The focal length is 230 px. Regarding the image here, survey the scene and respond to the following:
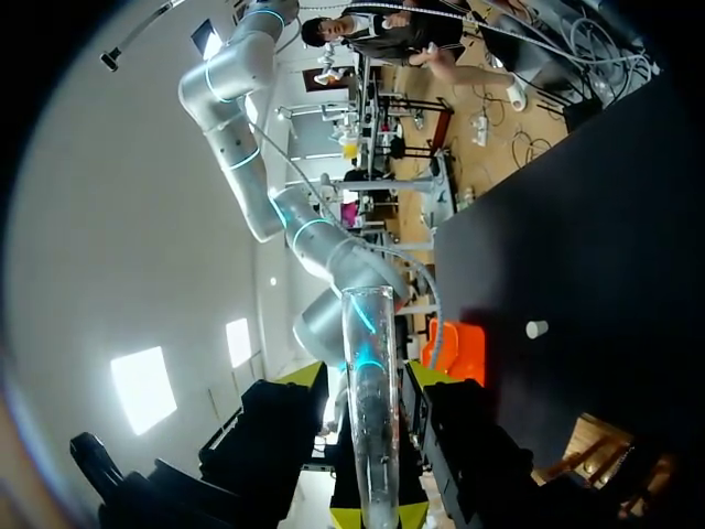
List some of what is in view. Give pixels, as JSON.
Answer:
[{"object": "clear glass test tube", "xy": [369, 398]}]

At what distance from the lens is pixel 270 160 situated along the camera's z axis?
163.89 inches

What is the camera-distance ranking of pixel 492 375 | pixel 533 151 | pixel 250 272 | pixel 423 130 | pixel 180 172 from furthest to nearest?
pixel 250 272 → pixel 423 130 → pixel 180 172 → pixel 533 151 → pixel 492 375

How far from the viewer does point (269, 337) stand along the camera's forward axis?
3841 millimetres

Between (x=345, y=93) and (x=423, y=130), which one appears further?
(x=345, y=93)

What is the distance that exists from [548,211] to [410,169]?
140.62 inches

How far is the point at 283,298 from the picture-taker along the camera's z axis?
4873 millimetres

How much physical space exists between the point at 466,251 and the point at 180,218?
2494 millimetres

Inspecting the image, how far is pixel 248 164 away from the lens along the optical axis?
1.347 ft

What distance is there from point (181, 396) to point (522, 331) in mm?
2475

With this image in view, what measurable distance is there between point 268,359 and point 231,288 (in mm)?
1499

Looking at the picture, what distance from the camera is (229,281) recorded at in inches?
111.00

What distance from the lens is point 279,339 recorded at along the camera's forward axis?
14.220ft

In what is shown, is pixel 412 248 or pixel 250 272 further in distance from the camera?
pixel 250 272

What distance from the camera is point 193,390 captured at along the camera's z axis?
1.651 m

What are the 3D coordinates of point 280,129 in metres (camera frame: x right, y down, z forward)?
(-2.060, -3.600, 4.655)

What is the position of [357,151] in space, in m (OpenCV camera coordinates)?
(-0.145, -2.629, 4.444)

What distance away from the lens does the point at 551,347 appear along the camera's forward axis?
21.6cm
